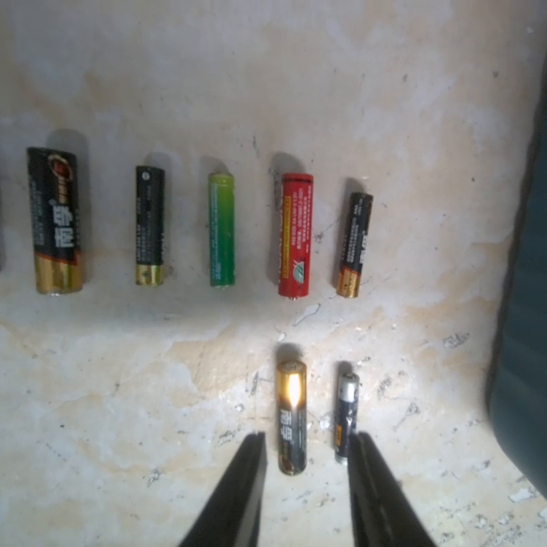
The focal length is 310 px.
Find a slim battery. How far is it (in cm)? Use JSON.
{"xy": [221, 183], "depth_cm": 11.9}
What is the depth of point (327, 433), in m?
0.157
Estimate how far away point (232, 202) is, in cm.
12.2
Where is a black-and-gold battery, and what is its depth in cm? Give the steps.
Pixel: (291, 369)
Endpoints: (291, 360), (291, 474)
Span in the image = 474 - 360 = 114 px
Physical span ≈ 5.0 cm
Distance = focal length * physical span / span in the image = 310 * 5.0 / 114 = 13.6 cm
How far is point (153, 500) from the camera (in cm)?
14.6
